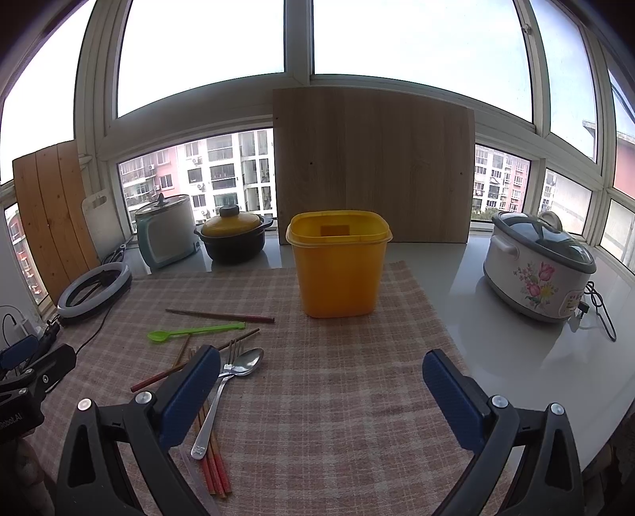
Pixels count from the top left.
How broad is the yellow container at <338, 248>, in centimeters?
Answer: ~12.2 cm.
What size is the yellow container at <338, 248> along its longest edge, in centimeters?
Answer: ~17.4 cm.
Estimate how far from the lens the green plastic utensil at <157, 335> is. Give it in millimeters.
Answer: ~334 mm.
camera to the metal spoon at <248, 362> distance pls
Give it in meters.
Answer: ~0.297 m.
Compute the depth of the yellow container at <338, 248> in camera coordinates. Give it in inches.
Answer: ~12.2 in.
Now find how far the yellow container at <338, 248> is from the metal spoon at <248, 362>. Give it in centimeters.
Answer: ~19.0 cm.
